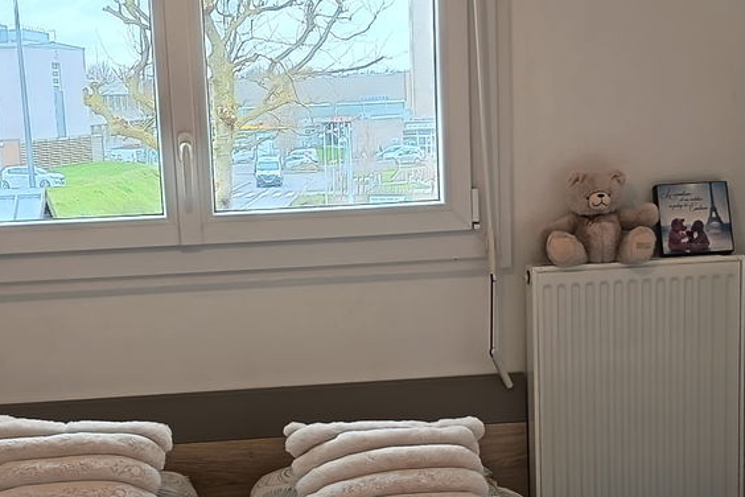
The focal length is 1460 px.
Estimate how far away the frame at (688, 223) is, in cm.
353.2
